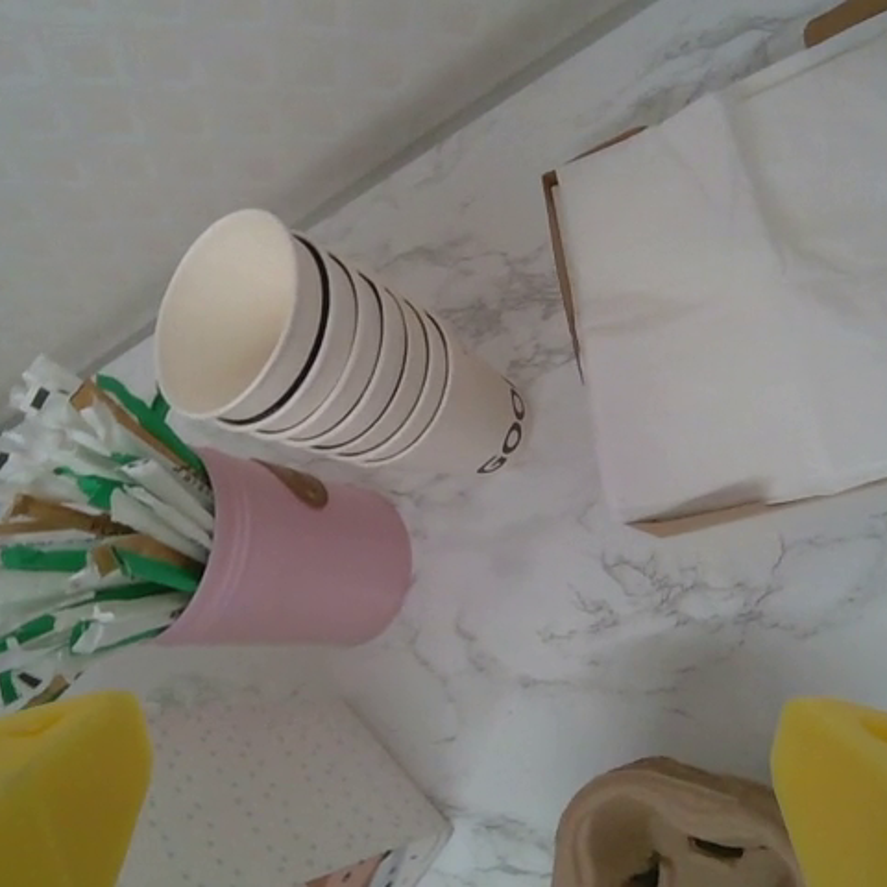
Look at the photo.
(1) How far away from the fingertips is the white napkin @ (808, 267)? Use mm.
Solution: It measures 306 mm.
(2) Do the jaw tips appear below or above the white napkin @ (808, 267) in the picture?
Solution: The jaw tips appear below the white napkin @ (808, 267) in the picture.
